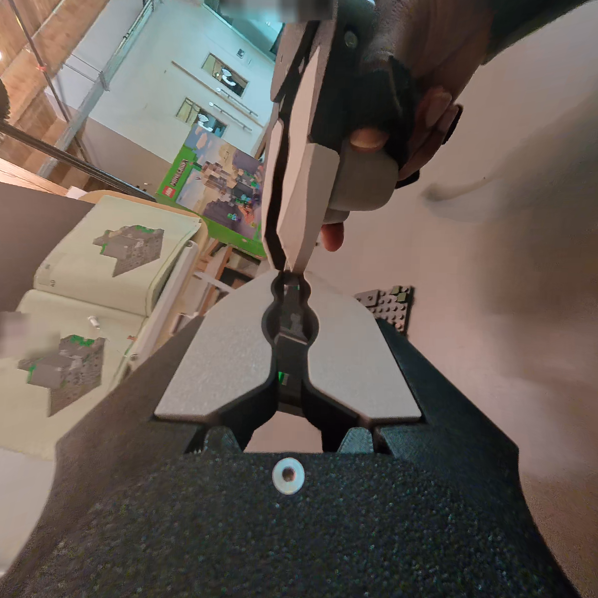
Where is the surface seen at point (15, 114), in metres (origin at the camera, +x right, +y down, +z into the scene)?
(-3.338, -2.167, 2.994)

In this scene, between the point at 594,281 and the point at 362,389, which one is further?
the point at 594,281

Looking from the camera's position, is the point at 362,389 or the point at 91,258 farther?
the point at 91,258

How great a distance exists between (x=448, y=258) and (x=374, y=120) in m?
0.133

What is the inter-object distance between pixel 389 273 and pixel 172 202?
18.57 inches

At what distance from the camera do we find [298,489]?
0.162ft

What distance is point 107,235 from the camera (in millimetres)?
414

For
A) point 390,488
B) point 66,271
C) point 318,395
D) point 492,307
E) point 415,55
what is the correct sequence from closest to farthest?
point 390,488 → point 318,395 → point 415,55 → point 492,307 → point 66,271

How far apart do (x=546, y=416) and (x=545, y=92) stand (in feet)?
0.720

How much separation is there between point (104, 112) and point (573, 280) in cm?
569.7

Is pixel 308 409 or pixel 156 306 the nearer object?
pixel 308 409

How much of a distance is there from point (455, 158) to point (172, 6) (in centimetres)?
687.9

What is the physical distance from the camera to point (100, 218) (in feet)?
1.413

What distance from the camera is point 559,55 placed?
192 mm

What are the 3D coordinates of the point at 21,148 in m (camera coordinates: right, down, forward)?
(-3.732, -2.024, 3.432)

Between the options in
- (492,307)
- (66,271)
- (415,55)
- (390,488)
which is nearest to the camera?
(390,488)

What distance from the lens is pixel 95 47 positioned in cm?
369.1

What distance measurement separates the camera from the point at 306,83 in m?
0.115

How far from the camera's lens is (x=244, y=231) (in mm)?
580

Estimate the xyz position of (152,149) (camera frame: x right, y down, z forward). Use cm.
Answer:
(-240.3, -246.2, 424.2)

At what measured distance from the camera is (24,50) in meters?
2.953

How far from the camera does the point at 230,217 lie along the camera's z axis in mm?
569
